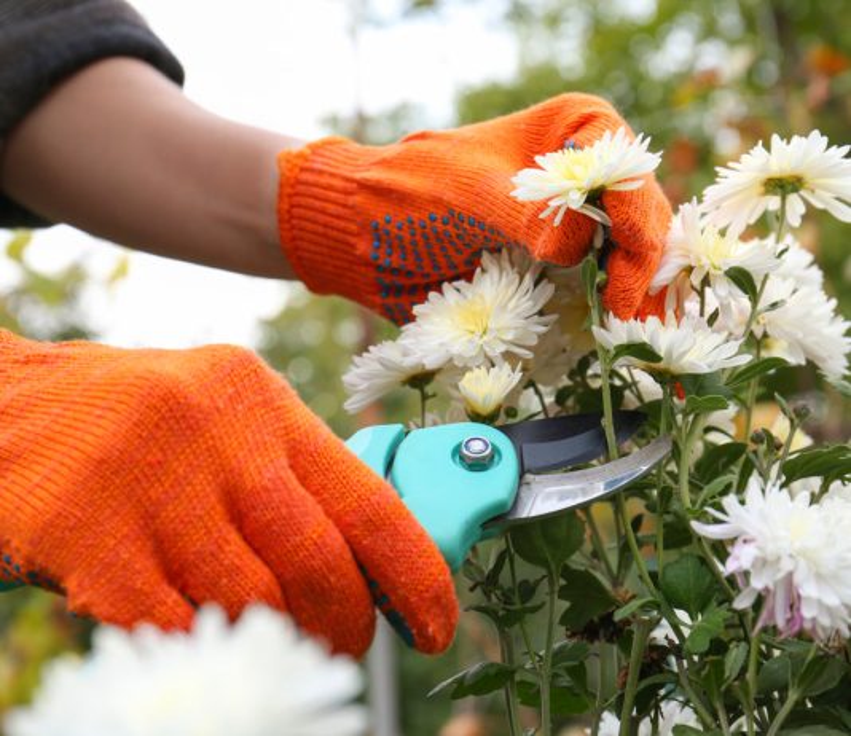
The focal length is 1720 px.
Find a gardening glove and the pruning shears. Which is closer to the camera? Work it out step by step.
Gardening glove: pixel (456, 209), depth ≈ 75.9 cm
Pruning shears: pixel (499, 472), depth ≈ 62.7 cm
Comparison: 62.7 < 75.9
Closer to the camera: pruning shears
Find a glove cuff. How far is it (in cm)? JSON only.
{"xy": [324, 217], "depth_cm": 83.6}
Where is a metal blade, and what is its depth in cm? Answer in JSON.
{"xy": [580, 485], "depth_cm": 63.0}
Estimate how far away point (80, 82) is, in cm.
95.8
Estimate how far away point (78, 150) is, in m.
0.948
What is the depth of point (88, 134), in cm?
94.8
